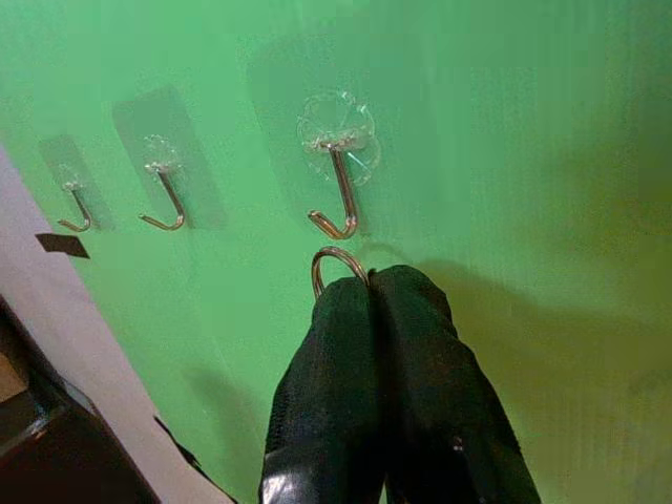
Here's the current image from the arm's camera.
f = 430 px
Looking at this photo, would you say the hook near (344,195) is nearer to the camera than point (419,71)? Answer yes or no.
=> no
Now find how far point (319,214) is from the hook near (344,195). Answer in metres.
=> approx. 0.012 m
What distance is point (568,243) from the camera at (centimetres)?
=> approx. 8.5 cm
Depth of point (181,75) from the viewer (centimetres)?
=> approx. 13.3 cm
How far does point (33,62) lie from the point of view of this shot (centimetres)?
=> approx. 19.2 cm
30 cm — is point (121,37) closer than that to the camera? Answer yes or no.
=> yes
